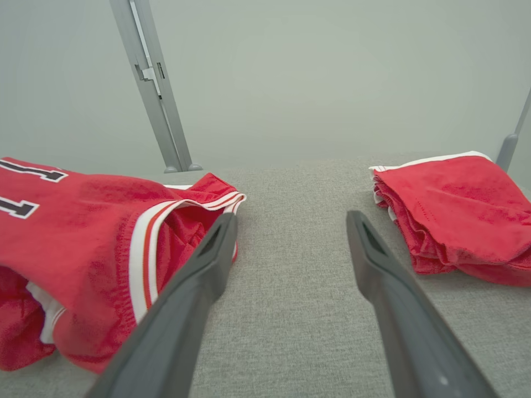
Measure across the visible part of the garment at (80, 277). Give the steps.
True size ~ 12.8 cm
Opposite edges: (74, 363), (89, 174)
Size in the image = sqrt((89 - 74)**2 + (363 - 174)**2) = 190 px
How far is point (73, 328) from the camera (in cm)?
14.6
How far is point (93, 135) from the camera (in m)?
0.70
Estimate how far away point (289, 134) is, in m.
0.73
